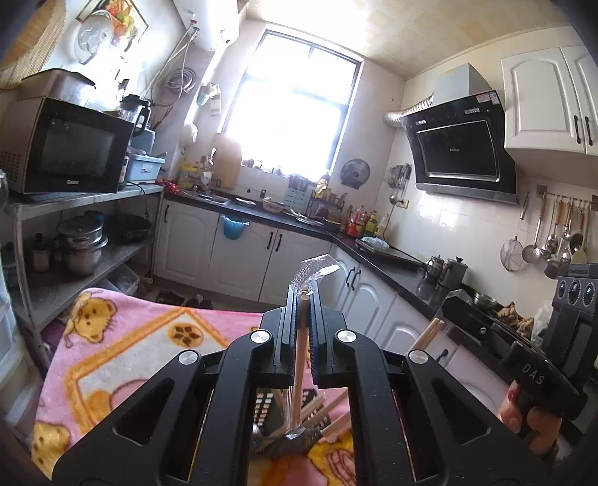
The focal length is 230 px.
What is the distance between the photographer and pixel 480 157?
36.07 inches

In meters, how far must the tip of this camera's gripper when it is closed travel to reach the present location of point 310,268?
0.020

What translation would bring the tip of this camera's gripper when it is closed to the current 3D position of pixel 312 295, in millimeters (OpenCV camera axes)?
(7, -8, -22)

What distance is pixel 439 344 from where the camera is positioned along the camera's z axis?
0.604m

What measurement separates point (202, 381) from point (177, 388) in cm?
1.2

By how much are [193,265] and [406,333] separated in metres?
1.392

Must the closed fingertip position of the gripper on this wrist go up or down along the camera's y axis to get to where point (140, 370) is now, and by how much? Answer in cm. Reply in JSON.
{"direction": "down", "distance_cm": 22.1}

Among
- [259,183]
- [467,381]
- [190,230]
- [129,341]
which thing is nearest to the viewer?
[129,341]

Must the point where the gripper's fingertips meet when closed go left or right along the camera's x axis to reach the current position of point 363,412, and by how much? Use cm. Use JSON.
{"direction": "right", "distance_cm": 1.7}

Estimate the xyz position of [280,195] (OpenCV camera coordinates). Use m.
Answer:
(-0.161, -0.388, 2.057)

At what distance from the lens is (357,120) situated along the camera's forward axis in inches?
80.86

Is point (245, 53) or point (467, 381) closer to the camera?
point (467, 381)

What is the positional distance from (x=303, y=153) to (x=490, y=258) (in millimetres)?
1811

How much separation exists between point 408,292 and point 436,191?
0.982 m

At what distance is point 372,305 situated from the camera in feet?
3.441

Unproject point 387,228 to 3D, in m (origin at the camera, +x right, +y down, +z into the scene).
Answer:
(0.793, -0.086, 1.944)

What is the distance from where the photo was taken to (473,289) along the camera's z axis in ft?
3.253

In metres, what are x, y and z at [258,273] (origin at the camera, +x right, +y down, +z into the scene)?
(-0.287, 0.250, 1.618)

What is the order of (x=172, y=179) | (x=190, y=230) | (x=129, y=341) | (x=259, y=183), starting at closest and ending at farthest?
(x=129, y=341), (x=190, y=230), (x=172, y=179), (x=259, y=183)

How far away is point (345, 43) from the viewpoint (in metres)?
1.767

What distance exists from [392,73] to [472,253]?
221.9 cm

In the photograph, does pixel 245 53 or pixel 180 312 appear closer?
pixel 180 312

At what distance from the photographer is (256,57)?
181.6cm

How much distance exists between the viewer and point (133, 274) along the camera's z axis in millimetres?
1065

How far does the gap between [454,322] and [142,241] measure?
153.2 cm

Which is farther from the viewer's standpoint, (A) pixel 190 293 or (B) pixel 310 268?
(A) pixel 190 293

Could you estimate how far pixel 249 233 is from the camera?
5.013 ft
